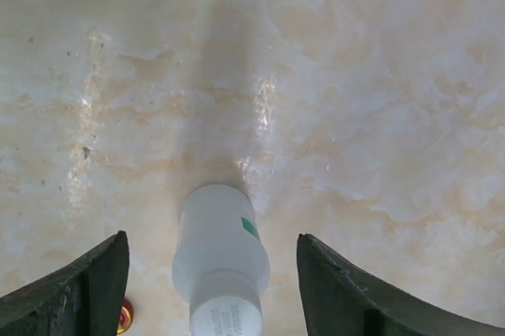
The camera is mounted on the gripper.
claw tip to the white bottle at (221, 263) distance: 21mm.
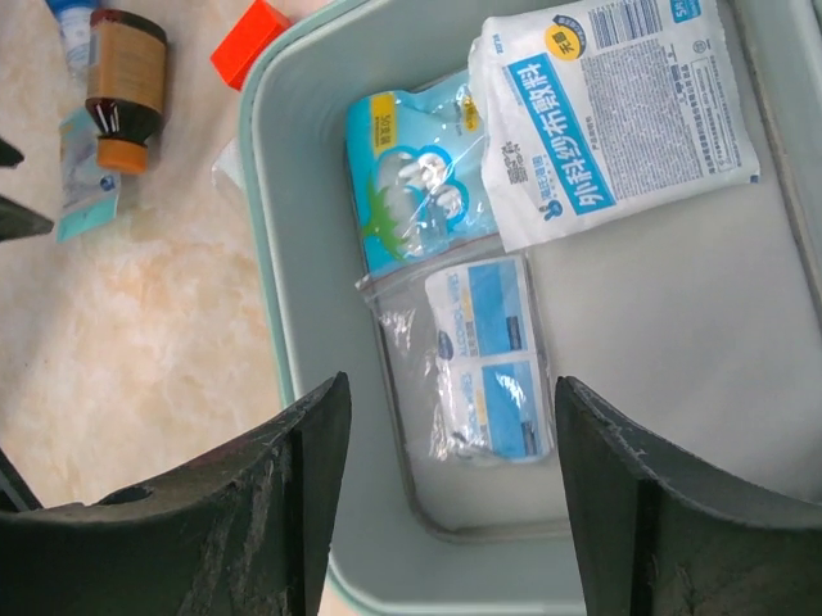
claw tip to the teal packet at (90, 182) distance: 387mm.
